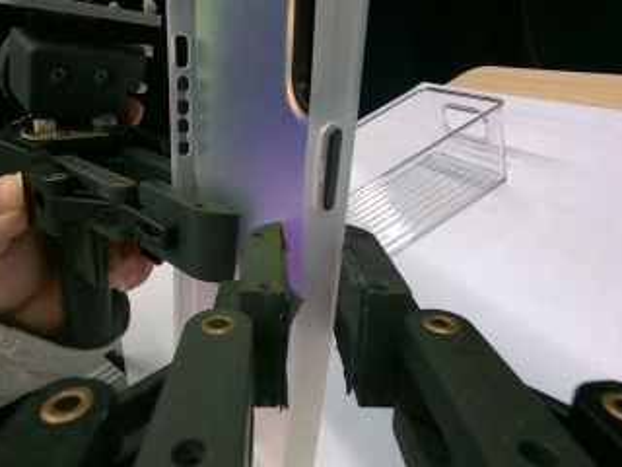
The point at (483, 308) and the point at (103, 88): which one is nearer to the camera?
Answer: the point at (103, 88)
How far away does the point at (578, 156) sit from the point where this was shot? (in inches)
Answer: about 14.7 in
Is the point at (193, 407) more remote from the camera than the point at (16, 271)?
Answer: no
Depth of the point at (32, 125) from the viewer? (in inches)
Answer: about 7.2 in
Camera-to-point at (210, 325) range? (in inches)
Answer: about 2.6 in
